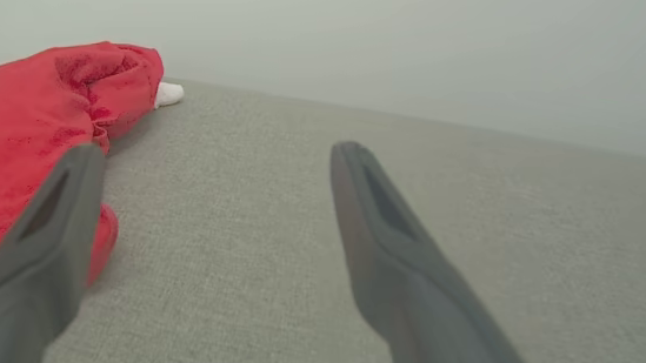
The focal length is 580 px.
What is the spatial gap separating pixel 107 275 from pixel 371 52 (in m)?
0.49

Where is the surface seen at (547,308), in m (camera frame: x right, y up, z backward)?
(0.114, -0.064, -0.323)

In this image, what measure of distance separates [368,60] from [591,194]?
0.34 m

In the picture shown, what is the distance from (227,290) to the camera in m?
0.29

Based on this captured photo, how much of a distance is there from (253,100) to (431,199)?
0.634ft

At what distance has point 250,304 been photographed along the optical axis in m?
0.29

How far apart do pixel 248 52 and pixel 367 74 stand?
5.92 inches

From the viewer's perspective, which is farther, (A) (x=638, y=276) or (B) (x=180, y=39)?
(B) (x=180, y=39)

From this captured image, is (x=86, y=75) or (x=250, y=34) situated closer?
(x=86, y=75)

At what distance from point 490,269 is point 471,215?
52mm

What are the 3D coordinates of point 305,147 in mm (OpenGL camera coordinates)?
(-14, 26, -439)

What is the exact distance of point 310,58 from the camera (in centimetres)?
71.1

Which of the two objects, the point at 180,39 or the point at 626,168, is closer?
the point at 626,168

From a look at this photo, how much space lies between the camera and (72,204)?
85 mm

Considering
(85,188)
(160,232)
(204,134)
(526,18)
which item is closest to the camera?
(85,188)

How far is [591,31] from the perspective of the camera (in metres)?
0.67

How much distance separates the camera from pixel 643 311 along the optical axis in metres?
0.33

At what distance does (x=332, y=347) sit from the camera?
0.912 feet

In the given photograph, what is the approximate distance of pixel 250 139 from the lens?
1.432 ft

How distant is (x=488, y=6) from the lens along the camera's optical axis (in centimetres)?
66.3

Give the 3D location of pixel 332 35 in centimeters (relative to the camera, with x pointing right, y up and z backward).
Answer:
(1.1, 17.7, -69.5)

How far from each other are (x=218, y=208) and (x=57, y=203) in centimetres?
26.5

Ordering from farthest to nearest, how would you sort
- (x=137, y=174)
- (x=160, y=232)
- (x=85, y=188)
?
(x=137, y=174)
(x=160, y=232)
(x=85, y=188)
